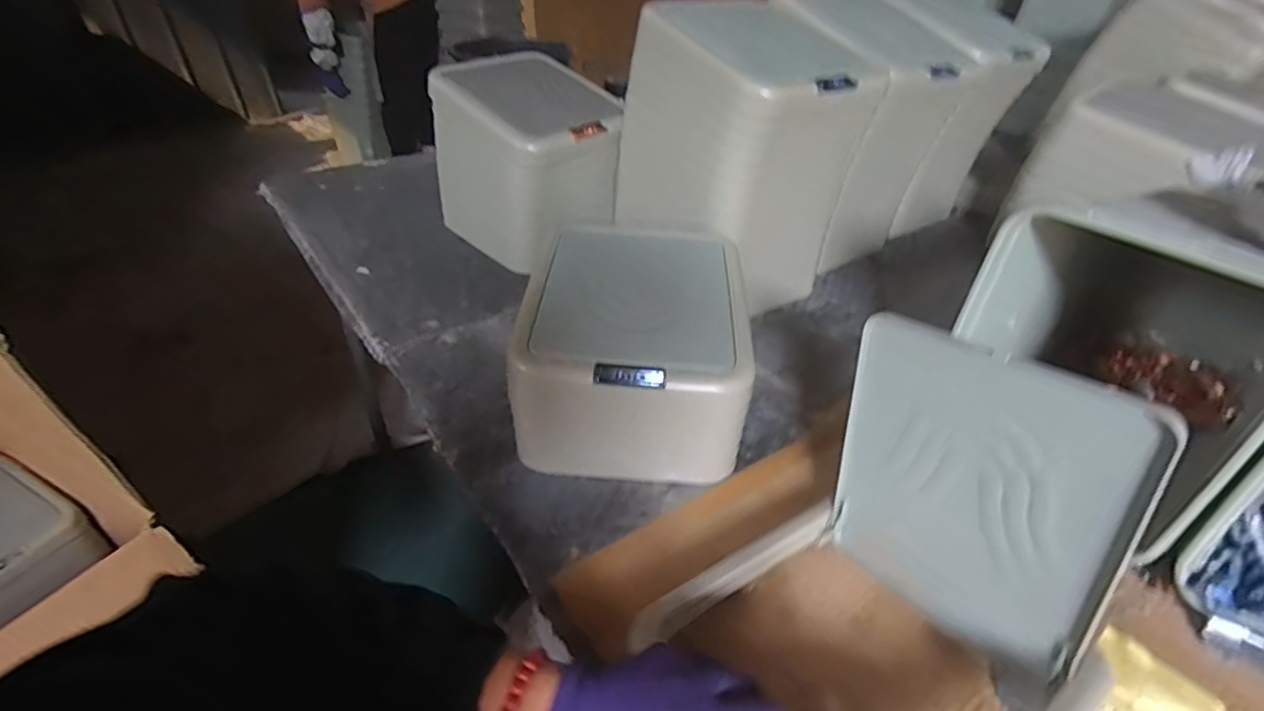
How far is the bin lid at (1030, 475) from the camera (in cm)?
39.3
